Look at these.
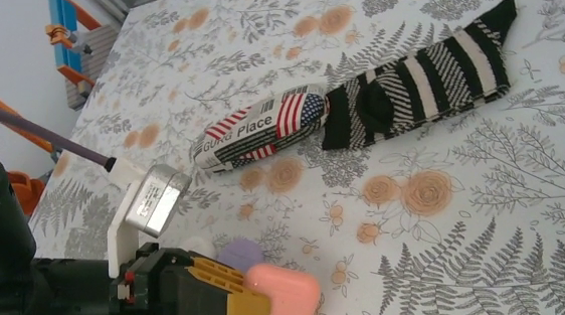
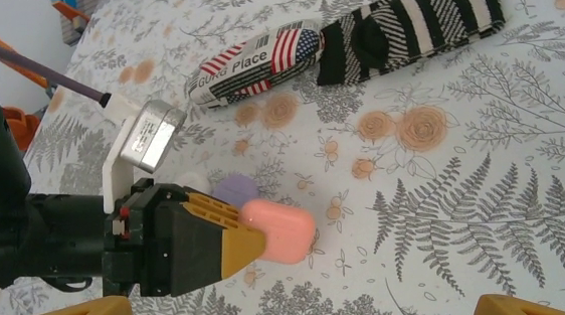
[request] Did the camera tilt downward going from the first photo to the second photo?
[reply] yes
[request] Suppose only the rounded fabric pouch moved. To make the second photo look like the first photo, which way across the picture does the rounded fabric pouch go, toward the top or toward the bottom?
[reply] toward the bottom
